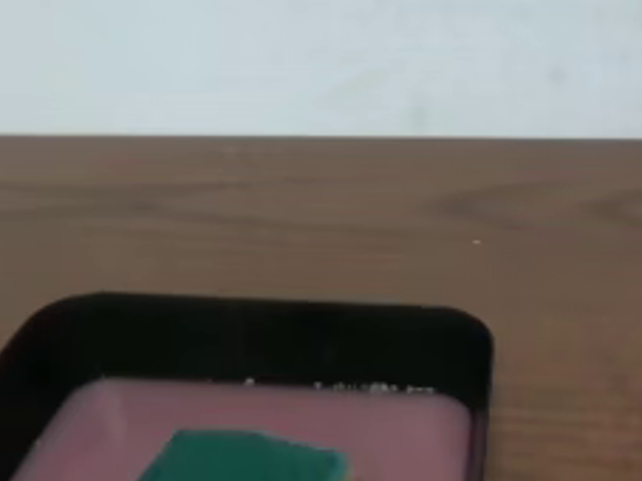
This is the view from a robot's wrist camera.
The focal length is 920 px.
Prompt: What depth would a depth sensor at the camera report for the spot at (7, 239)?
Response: ~54.1 cm.

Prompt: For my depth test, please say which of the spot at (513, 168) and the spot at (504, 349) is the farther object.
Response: The spot at (513, 168).

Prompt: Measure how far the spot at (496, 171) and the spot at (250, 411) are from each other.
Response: ~25.9 cm.

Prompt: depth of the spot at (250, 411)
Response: ~37.7 cm.

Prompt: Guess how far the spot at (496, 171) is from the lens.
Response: ~56.6 cm.

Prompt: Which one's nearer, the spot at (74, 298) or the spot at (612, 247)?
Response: The spot at (74, 298).

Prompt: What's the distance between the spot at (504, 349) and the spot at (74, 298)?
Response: ~18.6 cm.

